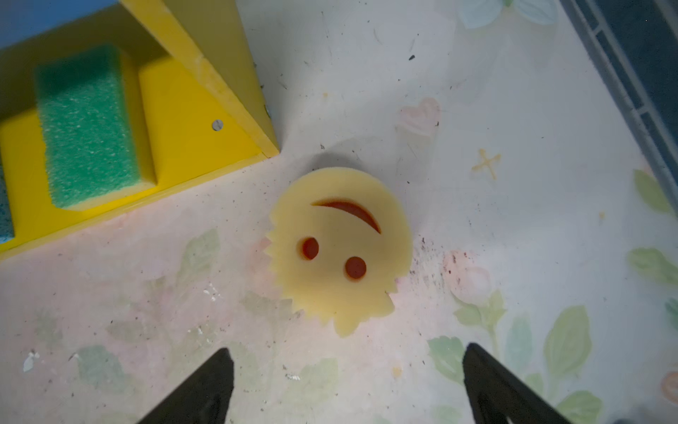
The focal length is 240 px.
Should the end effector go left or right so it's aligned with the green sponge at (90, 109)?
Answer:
Left.
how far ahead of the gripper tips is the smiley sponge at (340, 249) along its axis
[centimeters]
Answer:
8 cm in the pointing direction.
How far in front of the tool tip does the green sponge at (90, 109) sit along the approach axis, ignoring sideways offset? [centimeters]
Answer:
15 cm.
